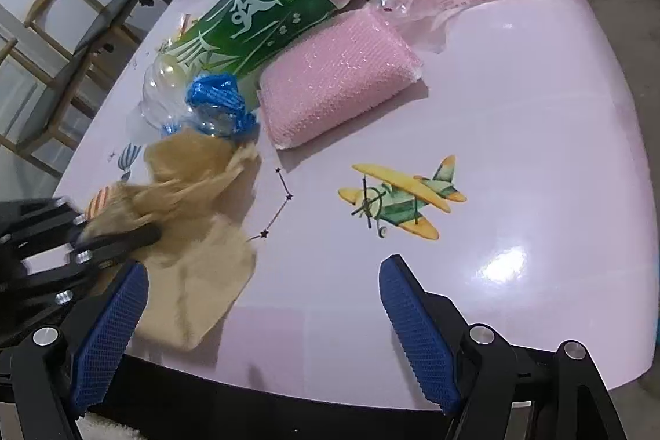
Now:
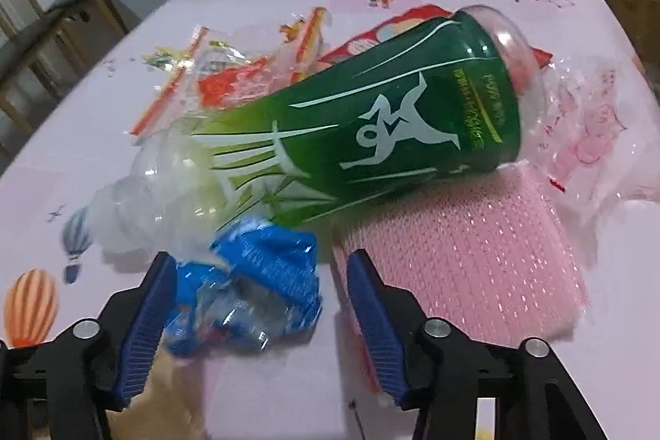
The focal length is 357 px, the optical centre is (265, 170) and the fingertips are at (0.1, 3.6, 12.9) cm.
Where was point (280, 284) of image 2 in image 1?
[218, 100]
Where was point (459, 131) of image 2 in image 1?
out of view
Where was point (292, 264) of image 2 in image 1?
[222, 89]
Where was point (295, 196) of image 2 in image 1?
[218, 61]
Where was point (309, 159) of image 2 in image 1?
[216, 39]
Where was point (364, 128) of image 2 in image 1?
[234, 15]
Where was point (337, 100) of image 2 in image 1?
[222, 9]
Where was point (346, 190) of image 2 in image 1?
[242, 49]
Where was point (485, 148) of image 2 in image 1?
out of view
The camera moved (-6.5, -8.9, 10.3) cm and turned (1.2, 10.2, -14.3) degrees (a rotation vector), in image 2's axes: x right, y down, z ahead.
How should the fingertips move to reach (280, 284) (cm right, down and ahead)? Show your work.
Match in image 1: (218, 100)
Lens distortion: small
Corrected for the turn = (218, 100) rotated by (-1.2, -10.2, 14.3) degrees = (171, 88)
Parallax in y = 88 − 284 = -196 px
Pixels from centre = 88 − 170 = -82 px
Depth = (focal length × move down − pixels from centre × move ahead) / parallax = (357 × (-8.9) − (-82) × 10.3) / (-196) = (-3177.3 − (-844.6)) / (-196) = -2332.7 / (-196) = 11.9 cm
Right of the camera = (x − centre x) × depth / focal length = (280 − 265) × 11.9 / 357 = 0.5 cm
Down from the camera = (y − centre y) × depth / focal length = (284 − 170) × 11.9 / 357 = 3.8 cm
From the fingertips = (right, down, depth) − fingertips = (0.5, 3.8, 11.9) − (0.1, 3.6, 12.9) = (0.4, 0.2, -1.0) cm
If I closed now, would that point be between the fingertips? yes
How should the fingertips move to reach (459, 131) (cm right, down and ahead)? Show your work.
Match in image 1: out of view, so can't triangulate
Estimated depth ≈ 11.2 cm
Right of the camera ≈ 6.9 cm
Down from the camera ≈ -1.4 cm
From the fingertips = (right, down, depth) − fingertips = (6.9, -1.4, 11.2) − (0.1, 3.6, 12.9) = (6.8, -5.0, -1.7) cm
If I closed now, would that point be between the fingertips? no
